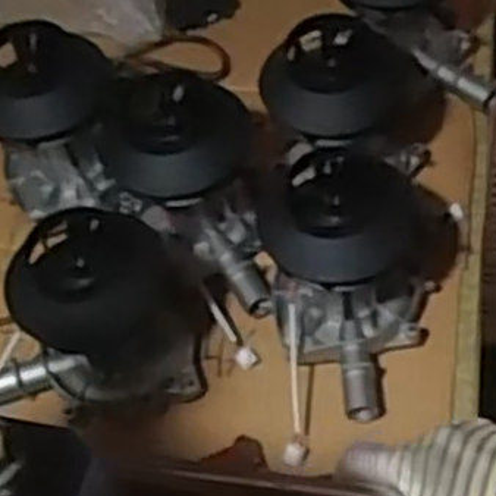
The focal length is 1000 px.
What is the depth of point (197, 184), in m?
0.701
